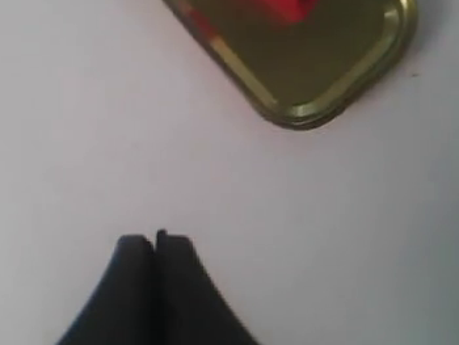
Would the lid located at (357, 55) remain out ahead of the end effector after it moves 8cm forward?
yes
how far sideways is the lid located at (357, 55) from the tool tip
9cm right
